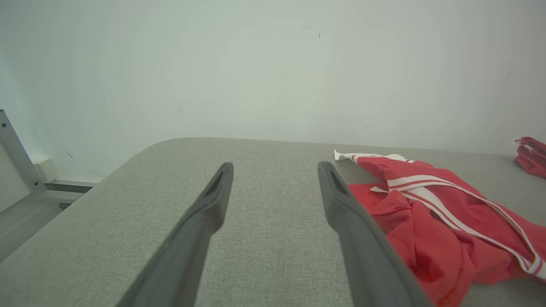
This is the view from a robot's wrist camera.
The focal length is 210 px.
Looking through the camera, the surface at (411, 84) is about 0.59 meters away.
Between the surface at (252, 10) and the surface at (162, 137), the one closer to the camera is the surface at (252, 10).
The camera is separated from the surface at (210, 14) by 0.54 meters.
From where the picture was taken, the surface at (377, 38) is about 0.54 meters away.
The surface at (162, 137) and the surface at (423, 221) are 0.73 meters apart.
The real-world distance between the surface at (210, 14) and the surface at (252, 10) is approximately 0.11 meters.
